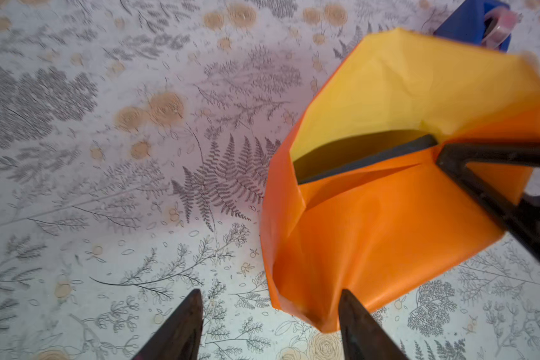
Quick one: lateral offset from the jaws to the glossy bright orange wrapping paper seen at (370, 229) (meters)? 0.053m to the right to line up with the glossy bright orange wrapping paper seen at (370, 229).
What is the projected distance from the fingertips to the glossy bright orange wrapping paper seen at (370, 229) along the approach direction (meters)? Approximately 0.030m.
In the gripper frame, how far must I translate up or down so I'm aligned with the glossy bright orange wrapping paper seen at (370, 229) (meters)? That's 0.011m up, gripper frame.
